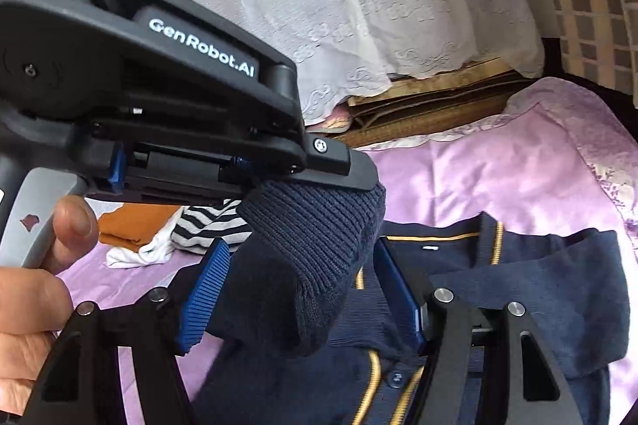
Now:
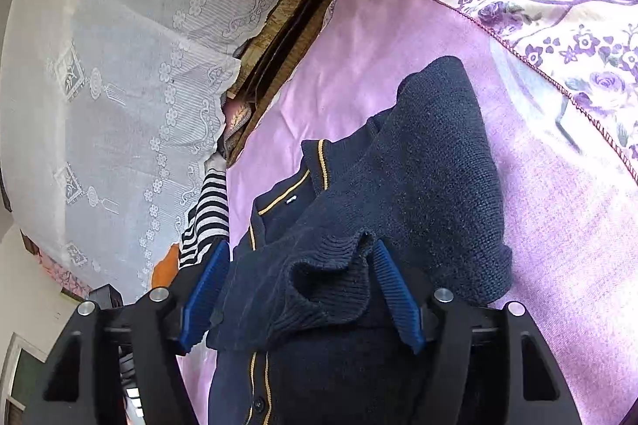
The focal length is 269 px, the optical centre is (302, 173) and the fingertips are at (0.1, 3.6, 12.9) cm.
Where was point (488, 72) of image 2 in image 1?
[623, 255]
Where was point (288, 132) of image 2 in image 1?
[430, 186]
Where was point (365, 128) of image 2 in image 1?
[547, 239]
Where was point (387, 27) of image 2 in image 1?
[560, 177]
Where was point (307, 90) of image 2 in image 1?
[469, 167]
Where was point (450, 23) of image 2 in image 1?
[612, 212]
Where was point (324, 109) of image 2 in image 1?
[480, 194]
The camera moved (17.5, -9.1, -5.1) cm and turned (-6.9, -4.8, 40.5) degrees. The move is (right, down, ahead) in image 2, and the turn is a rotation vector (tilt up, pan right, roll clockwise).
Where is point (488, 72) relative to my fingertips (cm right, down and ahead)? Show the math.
In image 1: (623, 255)
Lens distortion: too large to triangulate
Depth ~ 11.6 cm
Right of the camera ~ 10.4 cm
Down from the camera ~ -5.6 cm
Offset = (right, down, depth) - fingertips = (10.4, -5.6, 11.6) - (0.1, 3.6, 12.9) = (10.3, -9.2, -1.3) cm
Is that point where the fingertips would close? no
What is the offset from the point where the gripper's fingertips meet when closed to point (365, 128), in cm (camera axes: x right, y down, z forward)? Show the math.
In image 1: (547, 239)
Lens distortion: too large to triangulate
Depth ~ 19.9 cm
Right of the camera ~ 4.8 cm
Down from the camera ~ -3.5 cm
Offset = (right, down, depth) - fingertips = (4.8, -3.5, 19.9) - (0.1, 3.6, 12.9) = (4.7, -7.1, 7.0) cm
Is that point where the fingertips would close? no
